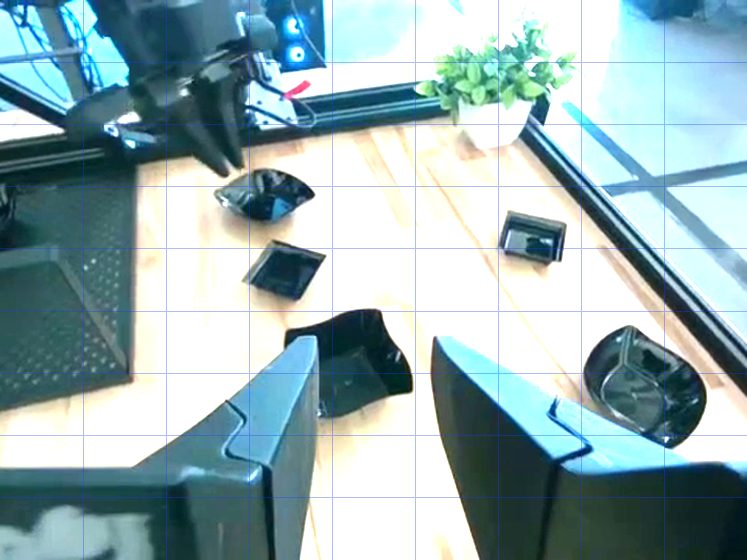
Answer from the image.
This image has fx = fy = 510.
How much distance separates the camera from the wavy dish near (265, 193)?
56.0 centimeters
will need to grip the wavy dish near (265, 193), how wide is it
8.2 centimeters
